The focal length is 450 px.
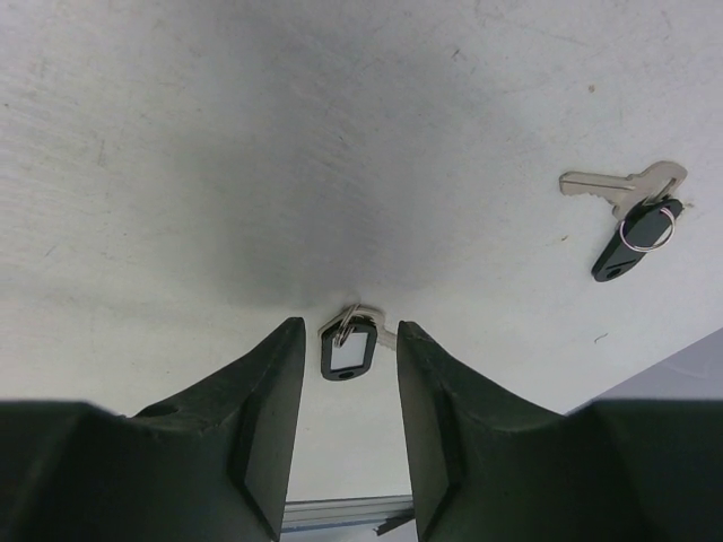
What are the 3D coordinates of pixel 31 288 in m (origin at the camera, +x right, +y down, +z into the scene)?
(-0.088, 0.005, 0.119)

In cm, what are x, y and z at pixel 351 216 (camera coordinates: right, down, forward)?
(-0.2, -1.5, 13.0)

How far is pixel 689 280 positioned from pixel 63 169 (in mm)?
272

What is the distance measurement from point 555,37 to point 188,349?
0.147 m

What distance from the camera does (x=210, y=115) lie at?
9.6cm

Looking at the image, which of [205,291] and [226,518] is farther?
[205,291]

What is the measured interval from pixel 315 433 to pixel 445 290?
0.423 ft

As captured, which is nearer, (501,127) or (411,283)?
(501,127)

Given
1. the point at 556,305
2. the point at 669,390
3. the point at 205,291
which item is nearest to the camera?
the point at 205,291

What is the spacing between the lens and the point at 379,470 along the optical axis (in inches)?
13.76

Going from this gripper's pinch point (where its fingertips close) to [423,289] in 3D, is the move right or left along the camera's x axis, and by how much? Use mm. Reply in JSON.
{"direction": "right", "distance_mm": 27}

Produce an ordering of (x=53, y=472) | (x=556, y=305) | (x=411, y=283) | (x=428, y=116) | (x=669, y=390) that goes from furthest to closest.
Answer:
(x=669, y=390) → (x=556, y=305) → (x=411, y=283) → (x=428, y=116) → (x=53, y=472)

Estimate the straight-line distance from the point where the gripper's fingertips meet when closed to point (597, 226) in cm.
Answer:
10.1

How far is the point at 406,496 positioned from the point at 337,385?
1.046 ft

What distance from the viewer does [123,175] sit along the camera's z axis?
0.330 ft

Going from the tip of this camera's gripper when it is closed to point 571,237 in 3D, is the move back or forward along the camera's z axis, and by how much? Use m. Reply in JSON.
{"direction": "forward", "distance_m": 0.019}

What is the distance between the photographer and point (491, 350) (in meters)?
0.227

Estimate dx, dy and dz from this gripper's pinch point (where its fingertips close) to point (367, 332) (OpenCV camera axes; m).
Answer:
(0.006, 0.006, 0.025)

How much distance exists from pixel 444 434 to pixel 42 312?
119 millimetres

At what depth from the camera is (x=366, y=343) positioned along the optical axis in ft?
0.598

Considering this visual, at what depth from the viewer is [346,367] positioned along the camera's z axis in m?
0.194

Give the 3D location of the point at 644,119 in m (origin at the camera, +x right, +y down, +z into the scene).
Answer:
(0.085, -0.045, 0.132)

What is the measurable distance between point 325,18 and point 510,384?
0.798 ft

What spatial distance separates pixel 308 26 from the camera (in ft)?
0.286

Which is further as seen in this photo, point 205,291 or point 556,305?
point 556,305

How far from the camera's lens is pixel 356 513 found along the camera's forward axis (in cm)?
46.1

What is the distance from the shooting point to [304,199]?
120 mm
